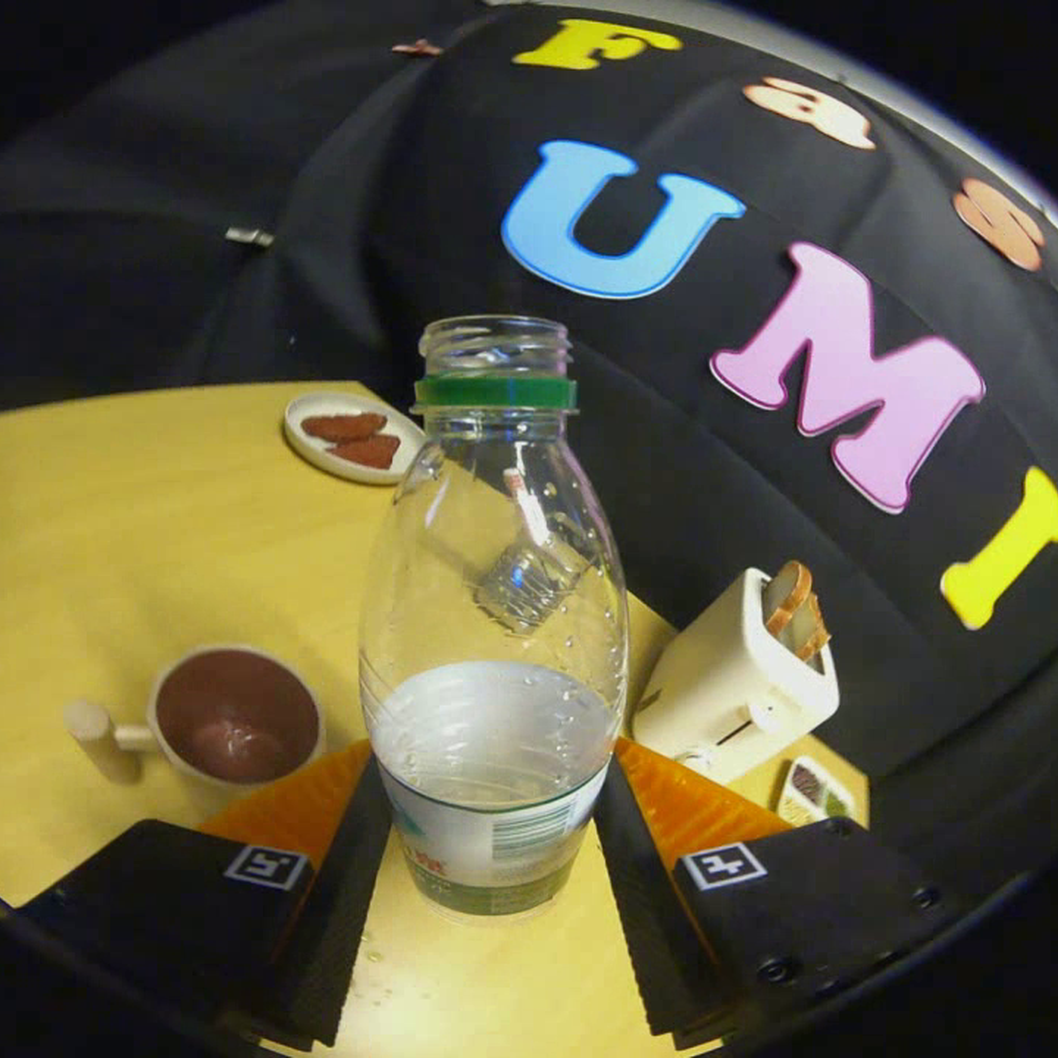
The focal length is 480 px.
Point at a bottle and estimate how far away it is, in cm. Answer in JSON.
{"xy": [495, 604], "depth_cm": 8.7}
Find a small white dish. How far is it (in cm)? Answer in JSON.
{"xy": [319, 401], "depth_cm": 66.0}
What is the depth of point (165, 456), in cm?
44.2
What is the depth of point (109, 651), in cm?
24.7
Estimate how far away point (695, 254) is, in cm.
48.8
